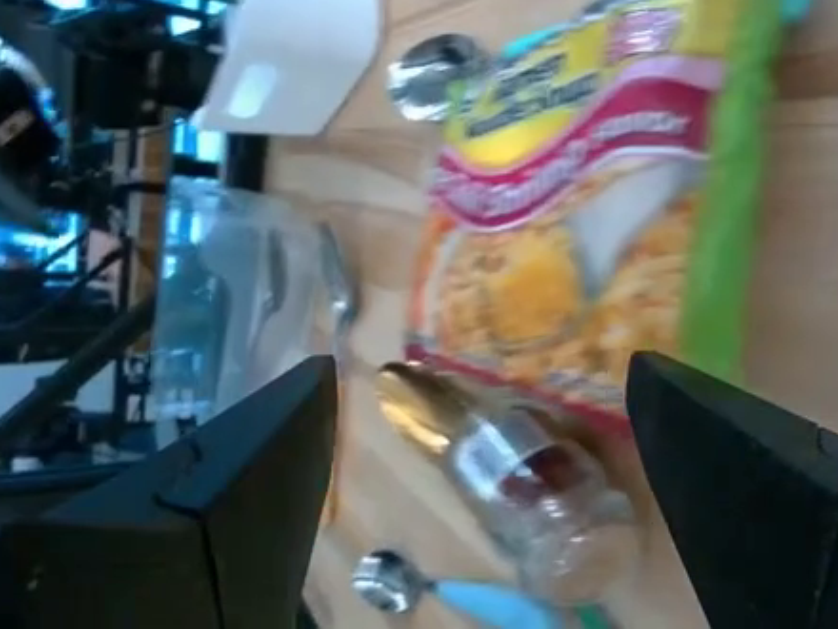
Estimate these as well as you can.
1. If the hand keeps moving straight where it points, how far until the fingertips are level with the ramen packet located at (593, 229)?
4.6 cm
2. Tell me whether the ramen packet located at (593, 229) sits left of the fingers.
No
